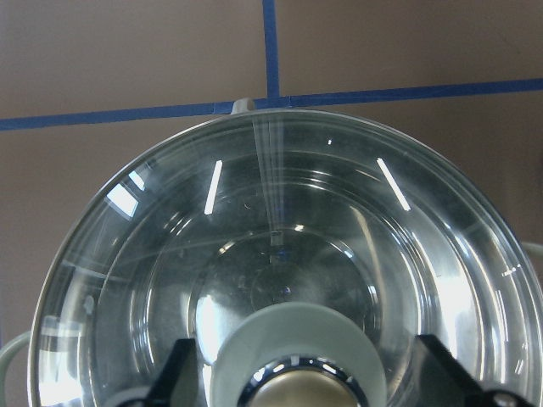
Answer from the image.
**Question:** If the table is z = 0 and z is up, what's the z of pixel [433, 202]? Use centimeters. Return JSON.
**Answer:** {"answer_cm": 12.2}

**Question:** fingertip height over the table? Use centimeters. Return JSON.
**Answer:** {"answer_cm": 15.7}

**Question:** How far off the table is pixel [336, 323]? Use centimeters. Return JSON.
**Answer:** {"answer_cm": 16.6}

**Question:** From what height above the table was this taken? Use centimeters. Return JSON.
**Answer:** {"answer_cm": 31.9}

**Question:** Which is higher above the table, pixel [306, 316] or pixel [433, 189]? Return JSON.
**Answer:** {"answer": "pixel [306, 316]"}

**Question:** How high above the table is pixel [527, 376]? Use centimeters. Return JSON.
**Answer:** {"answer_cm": 13.2}

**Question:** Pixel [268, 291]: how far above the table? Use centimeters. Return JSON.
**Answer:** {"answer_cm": 4.0}

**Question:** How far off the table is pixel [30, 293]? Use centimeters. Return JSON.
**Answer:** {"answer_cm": 0.0}

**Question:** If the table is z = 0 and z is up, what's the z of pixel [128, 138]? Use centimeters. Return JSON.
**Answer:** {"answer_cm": 0.0}

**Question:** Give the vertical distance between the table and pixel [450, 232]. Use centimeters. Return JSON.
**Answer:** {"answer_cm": 12.0}

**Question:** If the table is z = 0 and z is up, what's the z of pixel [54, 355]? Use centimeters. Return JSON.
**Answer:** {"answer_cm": 13.2}

